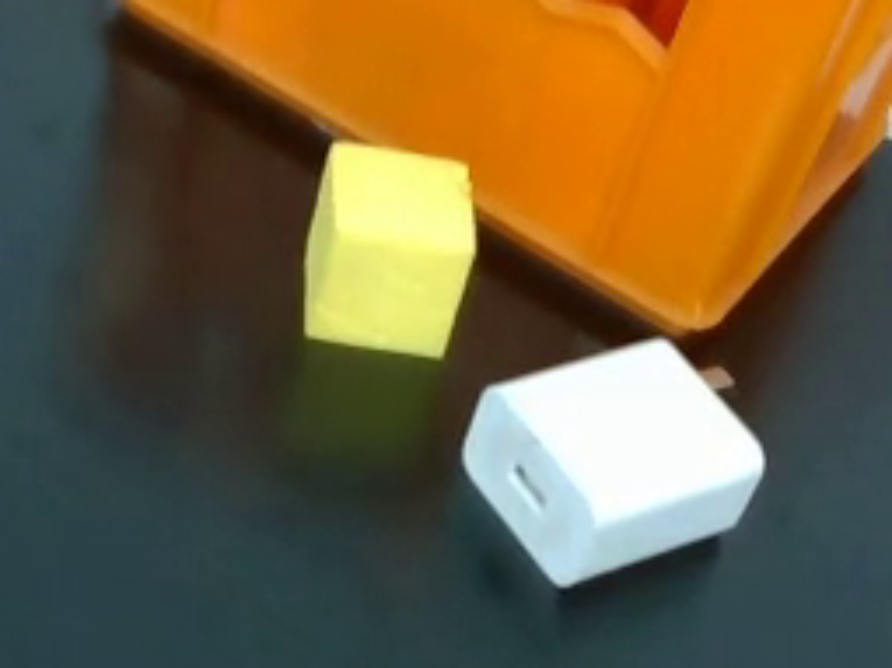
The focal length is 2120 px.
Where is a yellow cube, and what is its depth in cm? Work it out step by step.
Position in the image: (393, 218)
Edge pixels: (374, 346), (408, 153)
Size in the image = sqrt((408 - 374)^2 + (346 - 153)^2) = 196 px
True size: about 4.6 cm
Depth = focal length * true size / size in the image = 2120 * 4.6 / 196 = 49.8 cm
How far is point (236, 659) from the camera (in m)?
0.445
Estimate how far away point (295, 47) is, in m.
0.554
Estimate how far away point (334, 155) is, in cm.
50.7
